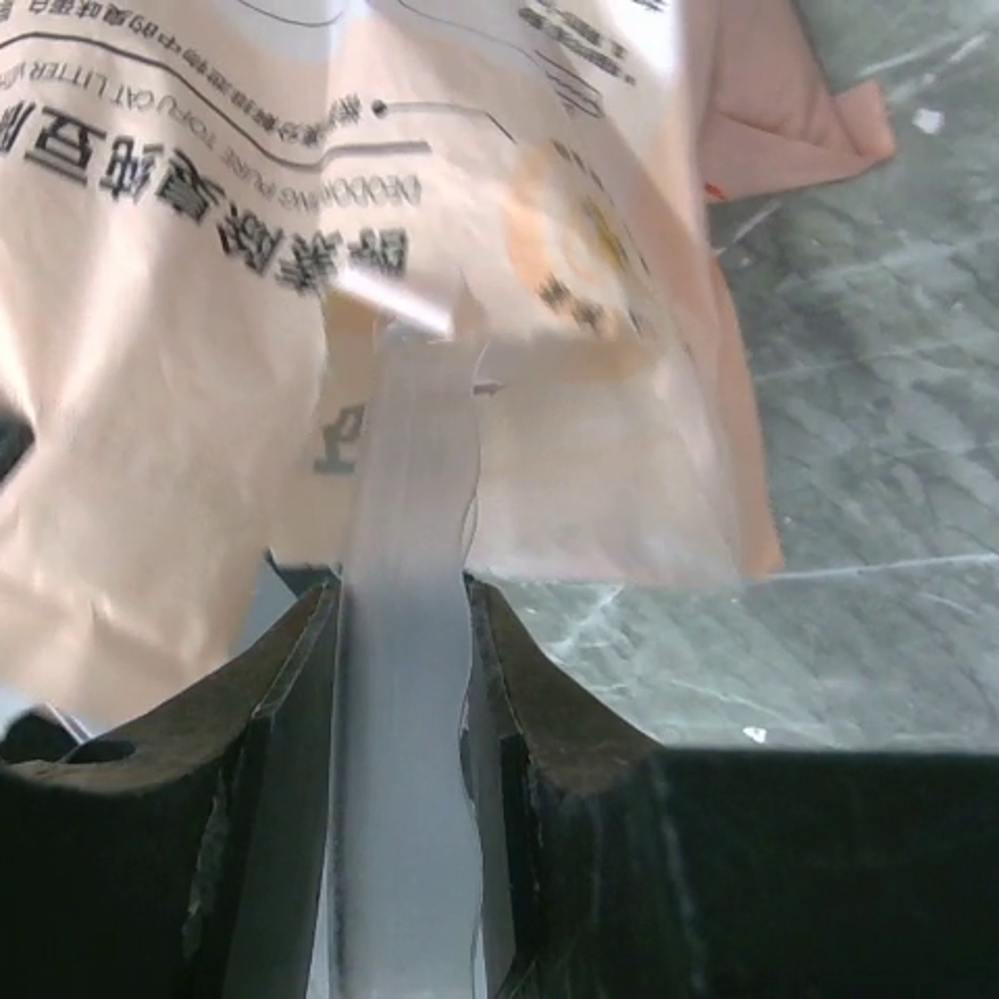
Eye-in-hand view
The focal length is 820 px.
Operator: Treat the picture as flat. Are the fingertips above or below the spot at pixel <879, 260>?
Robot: Below.
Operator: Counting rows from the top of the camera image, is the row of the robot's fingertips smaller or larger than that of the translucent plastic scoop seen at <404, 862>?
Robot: Smaller.
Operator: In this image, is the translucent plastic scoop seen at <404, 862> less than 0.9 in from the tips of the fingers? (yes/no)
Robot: No.
